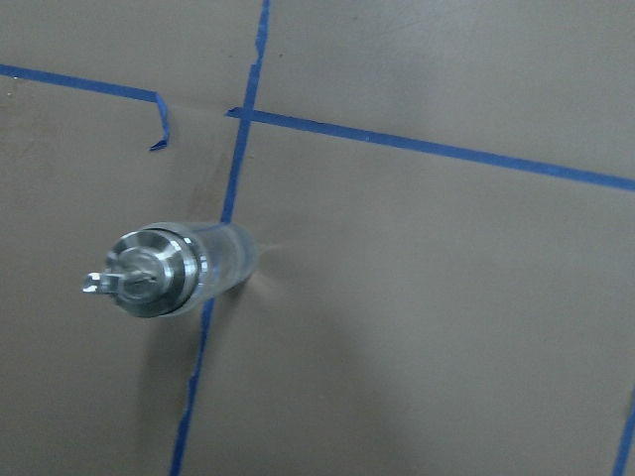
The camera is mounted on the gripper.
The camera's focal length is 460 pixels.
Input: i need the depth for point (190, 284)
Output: The camera is 0.277 metres from point (190, 284).
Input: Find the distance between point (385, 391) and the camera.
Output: About 0.422 metres from the camera.
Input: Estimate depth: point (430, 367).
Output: I'd say 0.419 metres.
